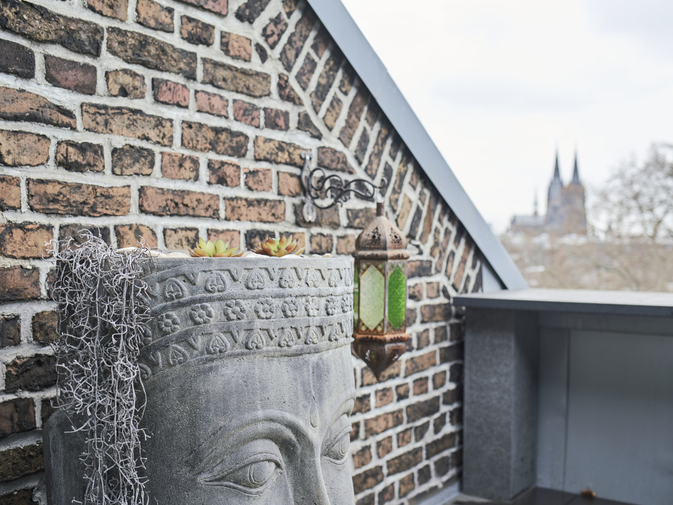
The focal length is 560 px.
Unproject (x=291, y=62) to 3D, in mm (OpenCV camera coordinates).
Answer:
(-154, -652, 1921)

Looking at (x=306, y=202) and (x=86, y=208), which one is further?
(x=306, y=202)

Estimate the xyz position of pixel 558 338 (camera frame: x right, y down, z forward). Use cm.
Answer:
(120, 46, 299)

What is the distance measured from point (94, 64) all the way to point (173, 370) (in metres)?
0.88

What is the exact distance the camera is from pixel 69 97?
1.34 meters

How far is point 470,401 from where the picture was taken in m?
2.85

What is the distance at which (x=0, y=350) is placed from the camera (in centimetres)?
122

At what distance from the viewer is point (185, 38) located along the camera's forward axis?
1.59m

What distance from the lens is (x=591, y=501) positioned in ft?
9.10

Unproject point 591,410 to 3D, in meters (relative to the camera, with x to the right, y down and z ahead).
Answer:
(1.32, 0.82, 2.87)

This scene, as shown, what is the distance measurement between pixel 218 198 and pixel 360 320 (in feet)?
1.86

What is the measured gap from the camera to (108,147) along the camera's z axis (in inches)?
55.7

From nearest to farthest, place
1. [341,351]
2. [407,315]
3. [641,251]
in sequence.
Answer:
1. [341,351]
2. [407,315]
3. [641,251]

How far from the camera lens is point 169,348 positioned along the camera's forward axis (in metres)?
0.90

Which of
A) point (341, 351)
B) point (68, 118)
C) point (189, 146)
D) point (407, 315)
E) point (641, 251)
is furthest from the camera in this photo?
point (641, 251)

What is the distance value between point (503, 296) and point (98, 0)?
216 cm

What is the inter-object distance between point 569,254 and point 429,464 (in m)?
4.18

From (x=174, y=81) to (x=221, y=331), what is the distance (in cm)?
93

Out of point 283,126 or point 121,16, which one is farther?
point 283,126

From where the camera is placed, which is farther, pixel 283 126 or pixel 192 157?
pixel 283 126

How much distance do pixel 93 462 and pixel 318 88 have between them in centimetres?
149

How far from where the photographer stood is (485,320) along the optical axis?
9.24 ft

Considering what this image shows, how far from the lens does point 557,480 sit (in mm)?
2939
